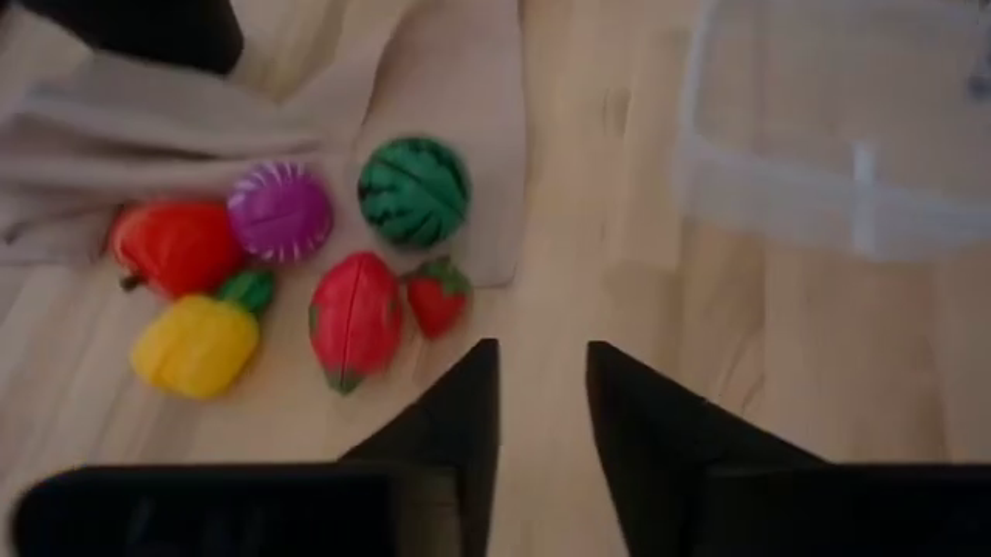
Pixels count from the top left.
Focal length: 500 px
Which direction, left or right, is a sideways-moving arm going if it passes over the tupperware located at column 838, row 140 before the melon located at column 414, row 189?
left
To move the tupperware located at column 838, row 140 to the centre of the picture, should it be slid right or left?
left
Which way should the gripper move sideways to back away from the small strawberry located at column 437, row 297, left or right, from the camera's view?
right
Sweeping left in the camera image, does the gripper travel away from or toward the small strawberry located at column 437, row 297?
toward
